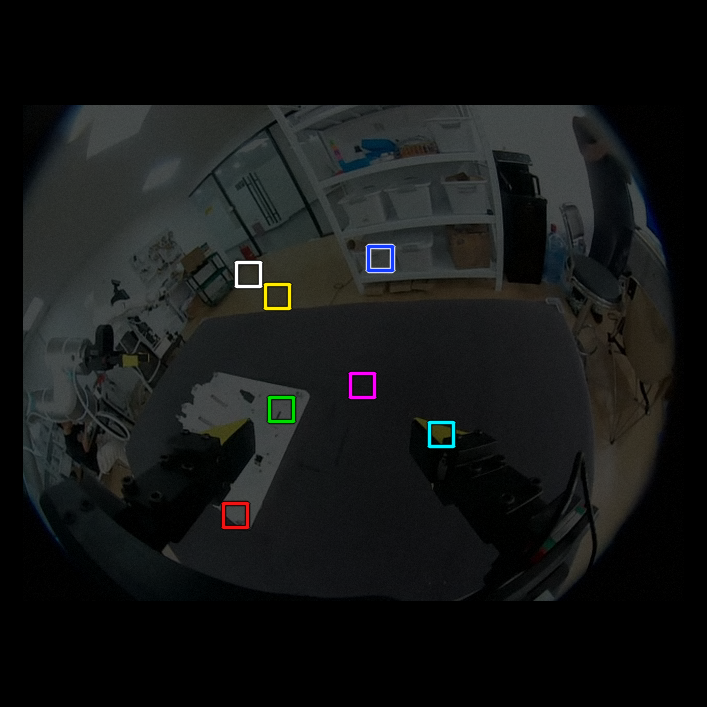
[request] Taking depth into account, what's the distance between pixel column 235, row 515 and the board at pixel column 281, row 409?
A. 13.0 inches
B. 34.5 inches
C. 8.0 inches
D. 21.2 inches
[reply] C. 8.0 inches
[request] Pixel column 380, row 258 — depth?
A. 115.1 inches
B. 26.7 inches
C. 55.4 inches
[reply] C. 55.4 inches
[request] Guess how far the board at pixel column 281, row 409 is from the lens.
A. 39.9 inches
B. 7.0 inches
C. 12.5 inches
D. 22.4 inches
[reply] C. 12.5 inches
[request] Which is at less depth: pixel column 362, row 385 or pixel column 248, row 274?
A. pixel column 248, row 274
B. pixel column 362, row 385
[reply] B. pixel column 362, row 385
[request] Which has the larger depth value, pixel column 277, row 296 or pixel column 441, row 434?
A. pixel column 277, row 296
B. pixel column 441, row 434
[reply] A. pixel column 277, row 296
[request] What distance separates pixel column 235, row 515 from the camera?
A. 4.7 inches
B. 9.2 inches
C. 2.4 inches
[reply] B. 9.2 inches
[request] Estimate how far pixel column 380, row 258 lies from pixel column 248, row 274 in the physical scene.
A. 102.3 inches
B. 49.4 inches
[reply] A. 102.3 inches
